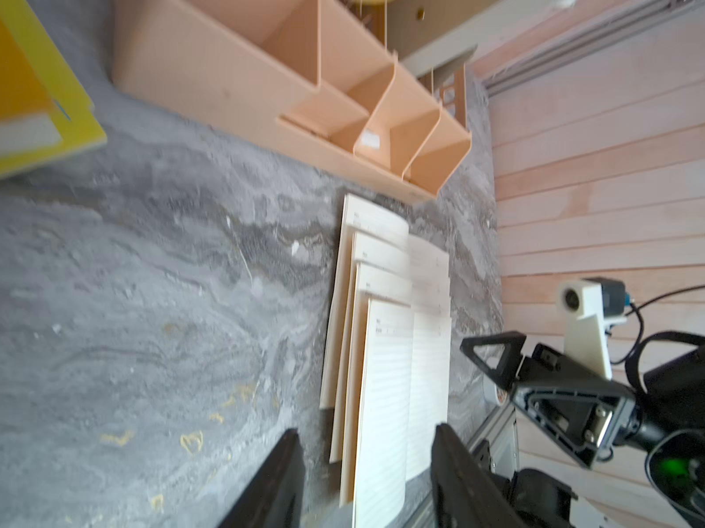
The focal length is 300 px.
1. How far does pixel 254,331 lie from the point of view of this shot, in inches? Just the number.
9
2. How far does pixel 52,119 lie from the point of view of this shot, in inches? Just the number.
6
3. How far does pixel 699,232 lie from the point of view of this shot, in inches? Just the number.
20
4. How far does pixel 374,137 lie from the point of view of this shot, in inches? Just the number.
13
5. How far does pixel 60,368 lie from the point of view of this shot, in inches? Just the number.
6
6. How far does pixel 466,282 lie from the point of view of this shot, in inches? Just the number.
22
